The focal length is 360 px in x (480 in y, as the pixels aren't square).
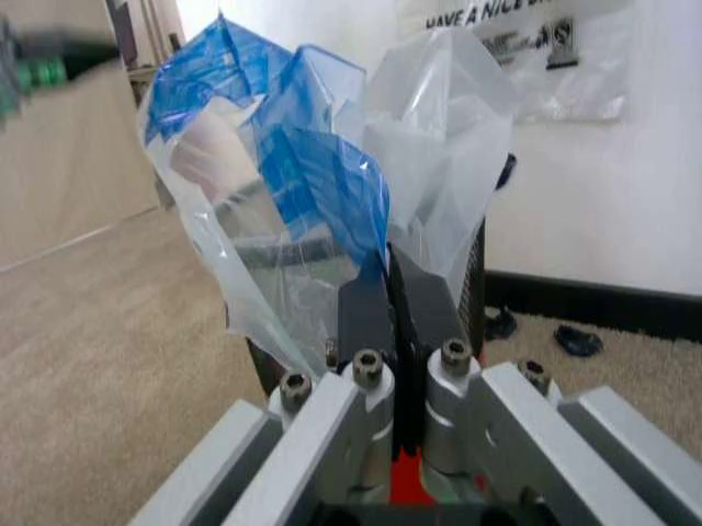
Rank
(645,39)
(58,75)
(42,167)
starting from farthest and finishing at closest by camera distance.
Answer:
(42,167) → (645,39) → (58,75)

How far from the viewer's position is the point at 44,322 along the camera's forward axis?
1009 mm

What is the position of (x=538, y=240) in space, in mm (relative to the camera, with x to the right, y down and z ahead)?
(284, -29, 522)

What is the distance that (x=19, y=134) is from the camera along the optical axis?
64.42 inches

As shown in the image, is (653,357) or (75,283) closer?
(653,357)

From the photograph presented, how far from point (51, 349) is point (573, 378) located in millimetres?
1086

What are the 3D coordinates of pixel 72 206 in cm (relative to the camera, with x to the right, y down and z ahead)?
(-139.0, -22.8, 179.4)

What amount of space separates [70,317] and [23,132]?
1139 millimetres

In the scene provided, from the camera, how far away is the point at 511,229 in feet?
1.777

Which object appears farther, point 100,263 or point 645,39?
point 100,263

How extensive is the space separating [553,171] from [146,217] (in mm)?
1944

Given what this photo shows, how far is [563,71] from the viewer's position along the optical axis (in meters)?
0.437

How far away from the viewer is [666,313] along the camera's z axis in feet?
1.468

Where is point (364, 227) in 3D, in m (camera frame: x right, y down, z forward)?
(0.007, -0.011, 0.139)

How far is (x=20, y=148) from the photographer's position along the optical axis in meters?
1.642

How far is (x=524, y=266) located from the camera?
54.6 cm

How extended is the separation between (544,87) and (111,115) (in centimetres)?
212.1

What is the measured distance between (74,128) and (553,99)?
2133 millimetres

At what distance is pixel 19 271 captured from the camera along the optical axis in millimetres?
1581

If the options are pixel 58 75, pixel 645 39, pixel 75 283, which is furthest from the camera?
pixel 75 283

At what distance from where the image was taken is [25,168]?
5.443 feet

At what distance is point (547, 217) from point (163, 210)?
6.301ft

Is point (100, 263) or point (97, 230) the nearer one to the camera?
point (100, 263)
